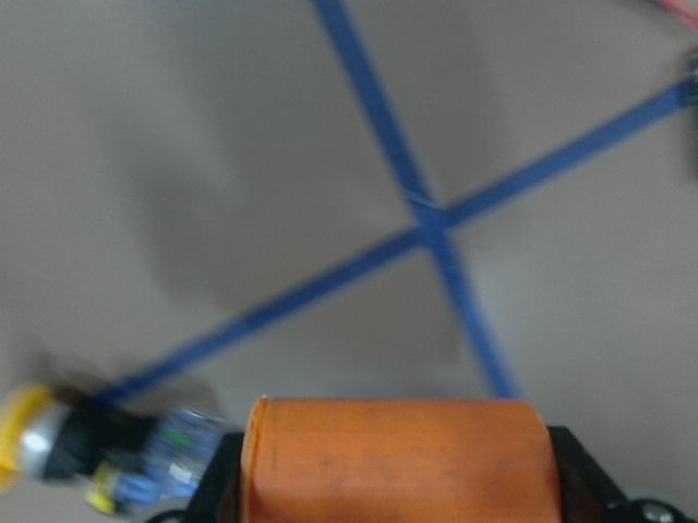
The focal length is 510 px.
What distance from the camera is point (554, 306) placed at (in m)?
0.23

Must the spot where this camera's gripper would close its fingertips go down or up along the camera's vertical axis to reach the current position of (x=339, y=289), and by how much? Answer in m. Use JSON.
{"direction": "up", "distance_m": 0.046}

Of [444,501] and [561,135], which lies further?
[561,135]

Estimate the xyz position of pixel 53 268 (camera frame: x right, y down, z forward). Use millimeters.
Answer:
(-120, 2, 203)

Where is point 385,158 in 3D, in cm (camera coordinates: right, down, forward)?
(1.3, -4.2, 20.1)

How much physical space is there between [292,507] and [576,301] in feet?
0.56

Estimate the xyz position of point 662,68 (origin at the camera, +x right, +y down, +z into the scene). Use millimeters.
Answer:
(121, -77, 197)

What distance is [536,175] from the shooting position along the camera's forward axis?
20.8 centimetres

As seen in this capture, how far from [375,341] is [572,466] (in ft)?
0.42

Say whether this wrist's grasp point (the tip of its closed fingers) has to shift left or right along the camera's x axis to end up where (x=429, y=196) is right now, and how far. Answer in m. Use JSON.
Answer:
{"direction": "right", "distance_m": 0.019}

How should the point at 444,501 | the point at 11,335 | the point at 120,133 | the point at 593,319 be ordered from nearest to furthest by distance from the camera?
1. the point at 444,501
2. the point at 120,133
3. the point at 11,335
4. the point at 593,319

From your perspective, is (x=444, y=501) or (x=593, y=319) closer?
(x=444, y=501)

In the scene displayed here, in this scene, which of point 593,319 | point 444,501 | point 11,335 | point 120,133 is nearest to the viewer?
point 444,501

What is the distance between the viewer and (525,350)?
23.5 cm

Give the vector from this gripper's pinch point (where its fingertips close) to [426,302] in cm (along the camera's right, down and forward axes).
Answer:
(2.1, -4.0, 6.2)

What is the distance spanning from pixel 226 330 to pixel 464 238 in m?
0.11

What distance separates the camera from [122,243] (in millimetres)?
203

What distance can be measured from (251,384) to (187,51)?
0.457ft

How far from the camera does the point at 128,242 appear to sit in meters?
0.20

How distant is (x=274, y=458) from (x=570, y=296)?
0.17 meters

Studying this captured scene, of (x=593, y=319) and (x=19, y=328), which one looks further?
(x=593, y=319)

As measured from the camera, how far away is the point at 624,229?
0.22 meters

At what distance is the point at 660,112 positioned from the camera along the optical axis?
0.665 feet

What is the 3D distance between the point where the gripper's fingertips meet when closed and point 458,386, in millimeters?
86

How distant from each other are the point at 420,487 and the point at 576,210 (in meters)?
0.15

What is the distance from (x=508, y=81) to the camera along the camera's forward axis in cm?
19.6

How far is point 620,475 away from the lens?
265mm
